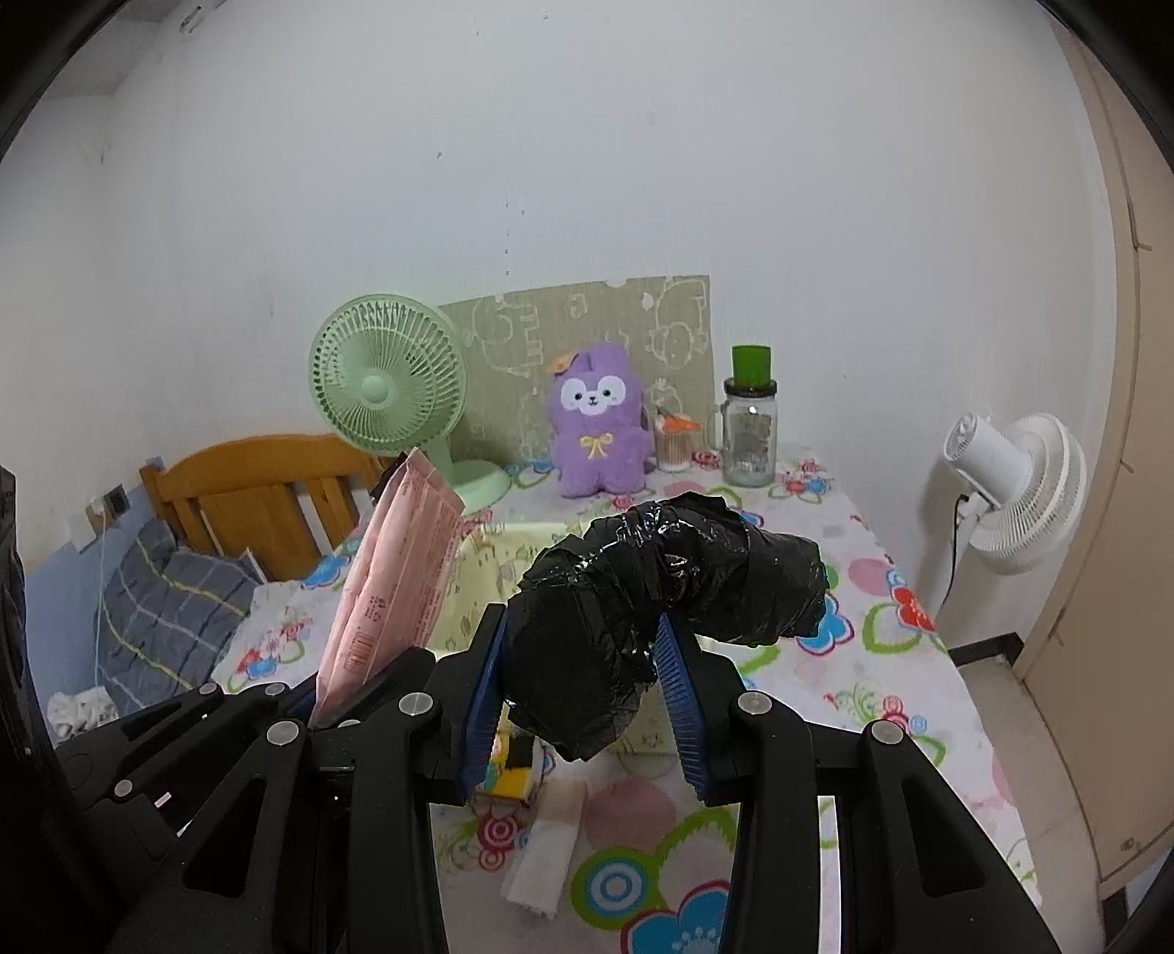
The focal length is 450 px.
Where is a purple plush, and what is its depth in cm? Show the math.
Pixel: (601, 442)
Edge pixels: (552, 422), (640, 416)
Span in the image = √((640 - 552)² + (422 - 416)²) = 88 px
True span ≈ 12.2 cm
Depth = focal length × true span / span in the image = 450 × 12.2 / 88 = 62.4 cm
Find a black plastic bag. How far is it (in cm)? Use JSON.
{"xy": [580, 630], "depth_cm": 9.8}
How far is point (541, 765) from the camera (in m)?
0.267
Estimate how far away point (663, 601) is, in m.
0.103
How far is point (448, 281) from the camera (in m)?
0.627
